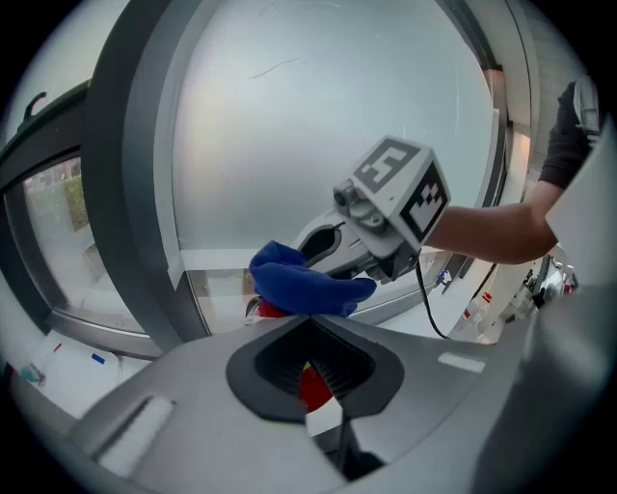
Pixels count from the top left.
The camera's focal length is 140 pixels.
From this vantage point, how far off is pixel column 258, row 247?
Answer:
about 0.297 meters
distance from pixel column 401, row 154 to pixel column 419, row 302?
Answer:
about 1.117 meters
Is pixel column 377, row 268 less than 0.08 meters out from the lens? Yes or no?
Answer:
no
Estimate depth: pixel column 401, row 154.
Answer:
about 0.088 meters
